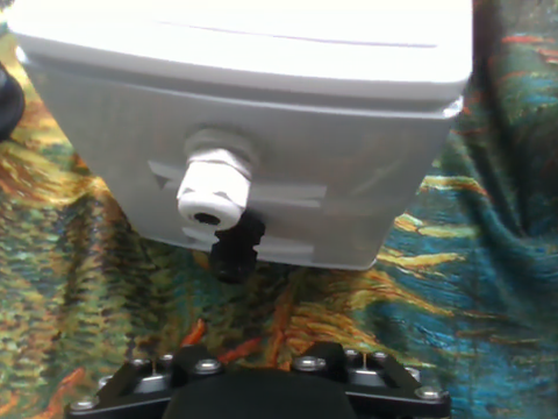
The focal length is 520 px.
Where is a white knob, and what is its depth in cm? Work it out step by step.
Pixel: (215, 184)
Opposite edges: (203, 226), (227, 150)
Apparent size = √((227 − 203)² + (226 − 150)²) = 80 px
Actual size ≈ 3.2 cm
Distance from the camera = focal length × actual size ÷ apparent size = 520 × 3.2 ÷ 80 = 20.8 cm
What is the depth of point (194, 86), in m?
0.192
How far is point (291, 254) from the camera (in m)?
0.339
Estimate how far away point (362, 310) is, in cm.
34.5
